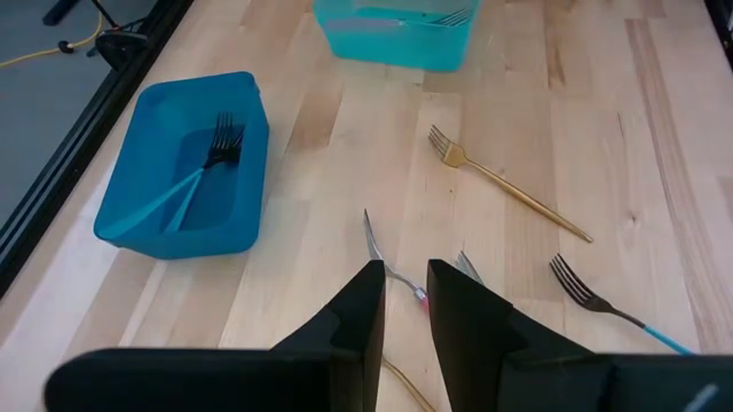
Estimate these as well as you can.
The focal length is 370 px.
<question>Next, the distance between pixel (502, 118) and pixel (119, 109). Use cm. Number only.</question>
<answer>48</answer>
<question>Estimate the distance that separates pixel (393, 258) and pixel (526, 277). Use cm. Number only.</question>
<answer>12</answer>
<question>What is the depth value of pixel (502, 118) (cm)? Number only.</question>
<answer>40</answer>
